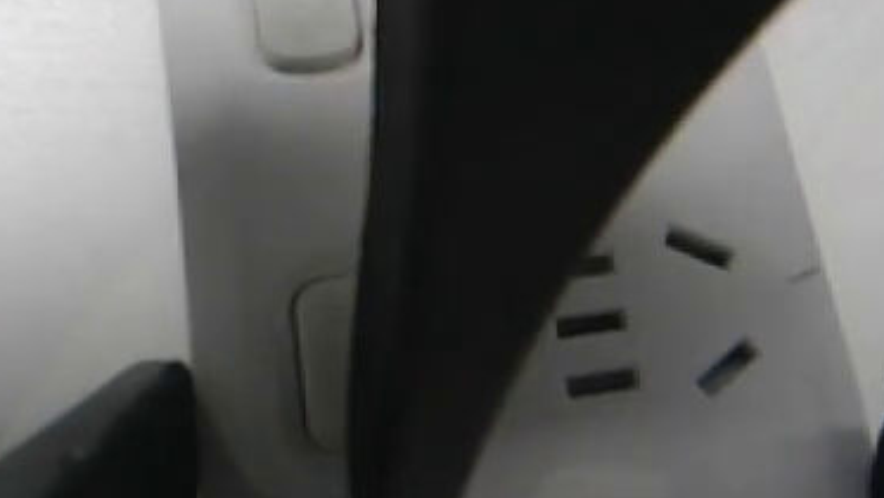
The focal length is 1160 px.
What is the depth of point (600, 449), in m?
0.12
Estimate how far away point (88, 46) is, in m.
0.15
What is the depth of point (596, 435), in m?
0.12
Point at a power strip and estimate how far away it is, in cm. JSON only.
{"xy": [728, 477], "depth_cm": 11.7}
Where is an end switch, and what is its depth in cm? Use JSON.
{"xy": [318, 366], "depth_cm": 11.6}
